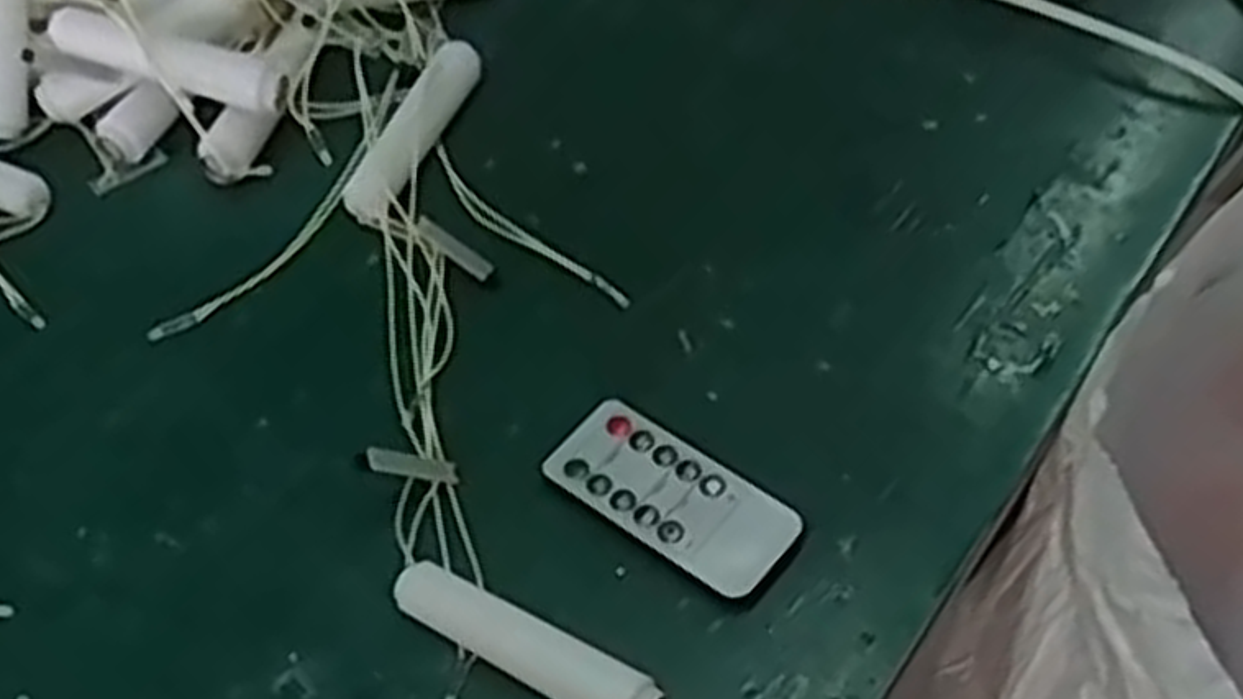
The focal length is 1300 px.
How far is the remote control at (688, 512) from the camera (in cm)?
42.1
